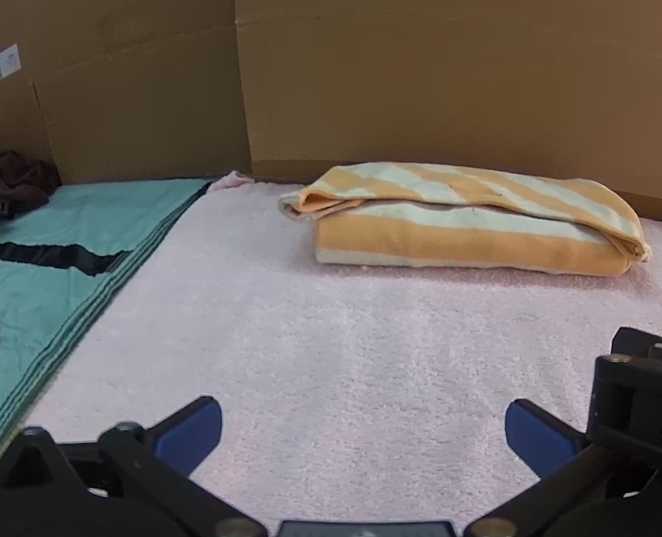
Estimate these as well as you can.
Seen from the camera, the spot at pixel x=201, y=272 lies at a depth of 0.323 m.
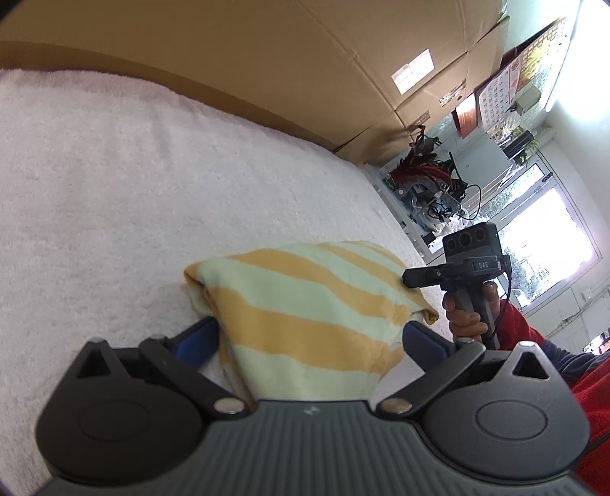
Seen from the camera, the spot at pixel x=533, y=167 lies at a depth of 1.814 m.
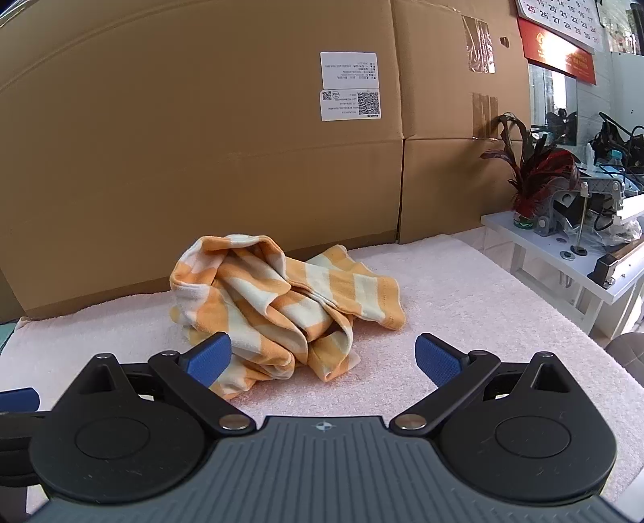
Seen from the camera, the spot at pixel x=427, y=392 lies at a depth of 0.211 m.
